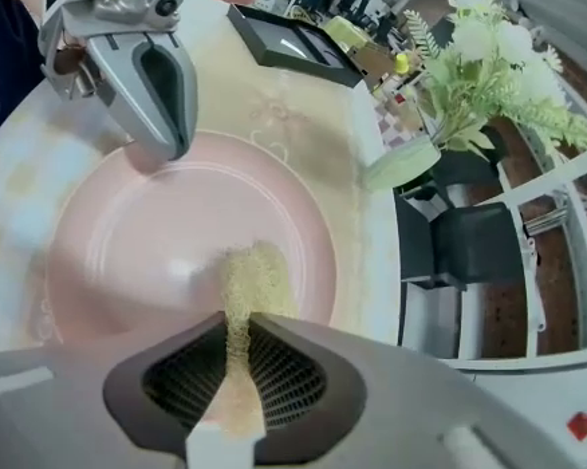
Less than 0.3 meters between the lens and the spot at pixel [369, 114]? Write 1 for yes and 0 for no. 0
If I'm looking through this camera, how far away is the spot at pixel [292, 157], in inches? 10.6 inches, roughly.
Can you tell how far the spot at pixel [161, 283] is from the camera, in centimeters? 14.4 centimeters from the camera.
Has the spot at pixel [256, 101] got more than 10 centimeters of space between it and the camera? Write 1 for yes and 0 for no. 1
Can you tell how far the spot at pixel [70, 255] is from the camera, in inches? Depth: 3.7 inches.
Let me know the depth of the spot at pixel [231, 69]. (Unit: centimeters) The depth is 25.5 centimeters.
